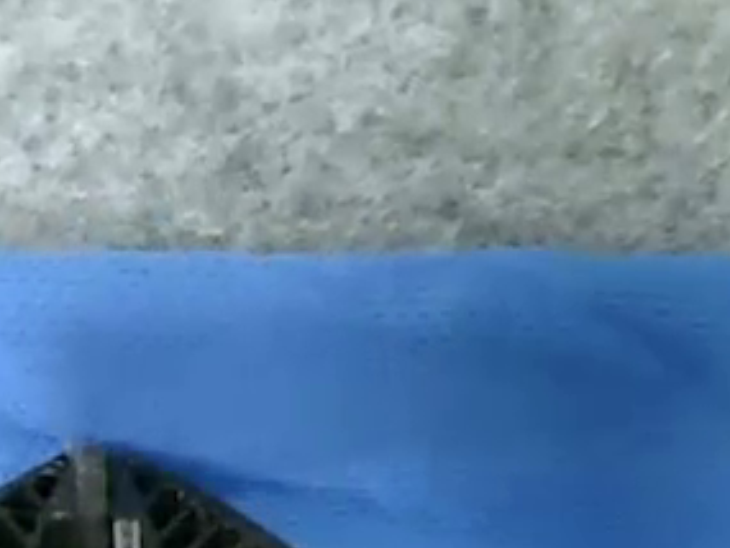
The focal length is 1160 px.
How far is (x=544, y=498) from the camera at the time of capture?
0.430 ft

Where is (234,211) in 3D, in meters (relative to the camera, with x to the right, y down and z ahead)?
(-0.013, -0.007, 0.121)

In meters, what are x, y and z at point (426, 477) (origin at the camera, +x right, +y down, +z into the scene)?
(0.006, 0.022, 0.128)

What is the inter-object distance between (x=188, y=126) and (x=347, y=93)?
0.053 ft

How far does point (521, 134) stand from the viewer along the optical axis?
0.406ft

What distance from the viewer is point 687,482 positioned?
0.133 metres

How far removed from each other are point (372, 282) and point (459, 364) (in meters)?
0.013

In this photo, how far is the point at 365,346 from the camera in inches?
4.83

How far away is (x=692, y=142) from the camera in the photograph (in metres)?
0.127

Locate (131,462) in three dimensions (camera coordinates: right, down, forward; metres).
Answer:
(-0.024, 0.020, 0.120)

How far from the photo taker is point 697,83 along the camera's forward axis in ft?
0.409

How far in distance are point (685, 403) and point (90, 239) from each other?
64 millimetres

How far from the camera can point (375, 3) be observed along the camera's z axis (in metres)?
0.116

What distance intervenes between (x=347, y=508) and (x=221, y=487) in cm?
1.4

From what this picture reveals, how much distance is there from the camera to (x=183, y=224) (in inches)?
4.74

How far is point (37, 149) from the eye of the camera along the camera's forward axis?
0.115 metres

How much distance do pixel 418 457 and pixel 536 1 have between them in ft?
0.158

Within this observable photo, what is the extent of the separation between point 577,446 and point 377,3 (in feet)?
0.168
